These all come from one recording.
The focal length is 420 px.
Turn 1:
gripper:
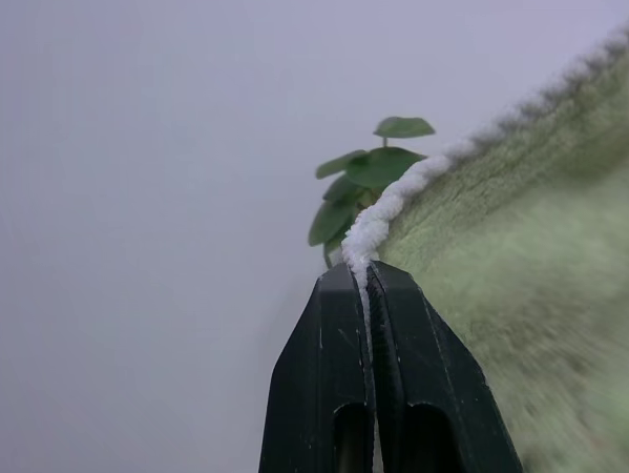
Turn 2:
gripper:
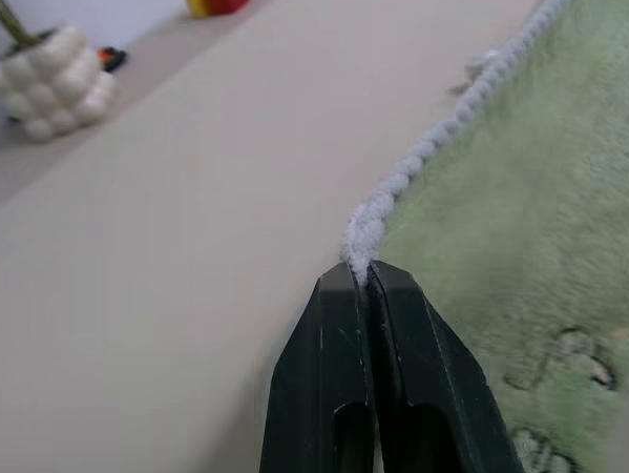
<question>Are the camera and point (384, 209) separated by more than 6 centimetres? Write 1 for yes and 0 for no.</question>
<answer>1</answer>
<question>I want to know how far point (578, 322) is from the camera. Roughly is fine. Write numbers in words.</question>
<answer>eleven centimetres</answer>
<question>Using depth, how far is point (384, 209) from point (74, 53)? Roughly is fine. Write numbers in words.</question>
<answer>forty-two centimetres</answer>
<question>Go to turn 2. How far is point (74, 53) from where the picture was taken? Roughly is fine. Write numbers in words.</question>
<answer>forty-one centimetres</answer>
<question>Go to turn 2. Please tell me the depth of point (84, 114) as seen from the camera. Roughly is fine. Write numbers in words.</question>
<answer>forty-two centimetres</answer>
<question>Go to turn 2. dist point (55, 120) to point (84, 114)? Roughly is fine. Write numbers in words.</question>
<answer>three centimetres</answer>
